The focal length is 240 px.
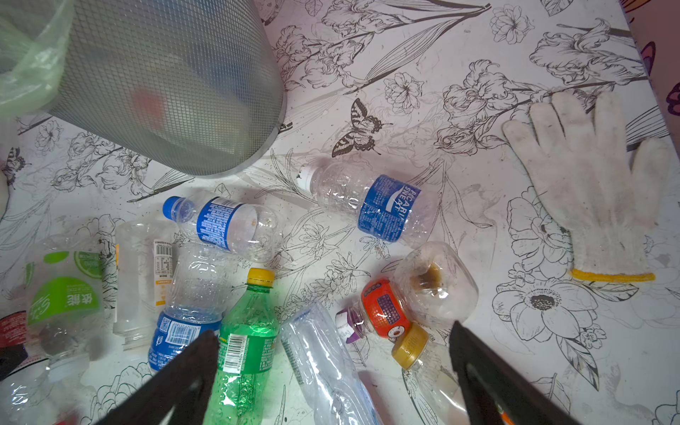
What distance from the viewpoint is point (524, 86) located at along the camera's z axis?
1.047 feet

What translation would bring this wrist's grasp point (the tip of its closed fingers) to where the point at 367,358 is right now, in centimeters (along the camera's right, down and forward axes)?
(3.7, 10.8, 17.6)

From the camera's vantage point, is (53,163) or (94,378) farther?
(53,163)

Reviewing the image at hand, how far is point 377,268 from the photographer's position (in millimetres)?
293

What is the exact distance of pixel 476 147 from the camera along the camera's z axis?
0.309 m

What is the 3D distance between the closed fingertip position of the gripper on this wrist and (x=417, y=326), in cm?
18.1

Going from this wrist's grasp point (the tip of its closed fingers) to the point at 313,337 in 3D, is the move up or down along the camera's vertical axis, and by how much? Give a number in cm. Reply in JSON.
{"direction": "down", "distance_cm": 7.0}

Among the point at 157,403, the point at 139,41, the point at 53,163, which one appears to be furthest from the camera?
the point at 53,163

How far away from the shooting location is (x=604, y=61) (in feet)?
1.021

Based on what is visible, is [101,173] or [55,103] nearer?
[55,103]

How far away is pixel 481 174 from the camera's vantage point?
0.300m

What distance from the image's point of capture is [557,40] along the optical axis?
327 mm

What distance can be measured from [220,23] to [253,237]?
0.617 feet

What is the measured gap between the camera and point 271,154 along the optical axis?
35.1cm

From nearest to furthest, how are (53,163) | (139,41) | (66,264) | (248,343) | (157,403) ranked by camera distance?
(157,403)
(139,41)
(248,343)
(66,264)
(53,163)

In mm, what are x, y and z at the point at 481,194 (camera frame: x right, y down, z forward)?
(182, -16, 295)

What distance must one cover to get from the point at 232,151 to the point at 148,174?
0.172 metres

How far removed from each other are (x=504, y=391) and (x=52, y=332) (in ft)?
1.487

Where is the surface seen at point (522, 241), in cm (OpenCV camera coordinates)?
(21.8, 3.5, 27.6)

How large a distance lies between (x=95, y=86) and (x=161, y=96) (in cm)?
4.2

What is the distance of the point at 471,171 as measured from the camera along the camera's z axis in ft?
0.993

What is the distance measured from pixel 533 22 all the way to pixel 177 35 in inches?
17.73

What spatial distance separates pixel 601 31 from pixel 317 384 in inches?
21.40

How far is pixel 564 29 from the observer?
0.330m

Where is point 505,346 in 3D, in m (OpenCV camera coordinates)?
(0.183, 0.137, 0.254)

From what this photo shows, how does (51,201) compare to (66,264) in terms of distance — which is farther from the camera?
(51,201)

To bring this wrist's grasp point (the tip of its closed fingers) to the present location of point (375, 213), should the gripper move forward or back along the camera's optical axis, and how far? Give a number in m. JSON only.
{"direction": "forward", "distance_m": 0.156}
